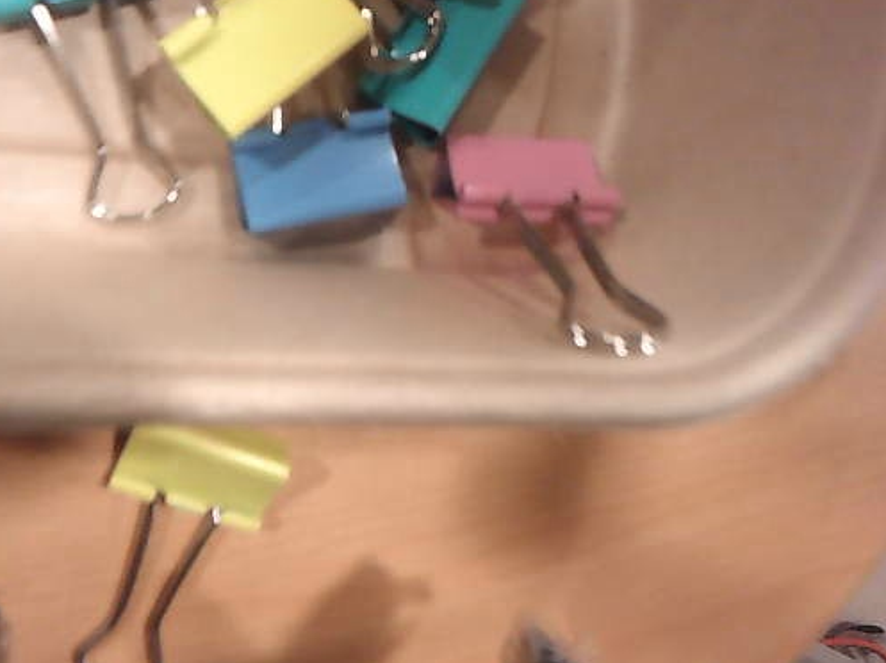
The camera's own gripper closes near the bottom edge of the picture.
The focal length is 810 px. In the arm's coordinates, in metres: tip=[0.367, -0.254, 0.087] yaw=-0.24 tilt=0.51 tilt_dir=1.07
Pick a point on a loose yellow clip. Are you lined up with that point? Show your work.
Loose yellow clip: pixel (195, 474)
Spot straight below the gripper: (243, 537)
Error right in the picture ≈ -0.009 m
Error up in the picture ≈ 0.011 m
Picture right, in the arm's axes = (cos(yaw), sin(yaw)) = (cos(-0.24), sin(-0.24)) = (0.971, -0.238)
Picture up, in the arm's axes = (-sin(yaw), cos(yaw)) = (0.238, 0.971)
Move = error right × picture right + error up × picture up = -0.009 × (0.971, -0.238) + 0.011 × (0.238, 0.971) = (-0.006, 0.013) m
Target = tip + move = (0.367, -0.254) + (-0.006, 0.013) = (0.361, -0.241) m
Length of the move = √((-0.006)² + 0.013²) = 0.014 m
Lined up (within 0.02 m)? 0.014 < 0.02, so yes
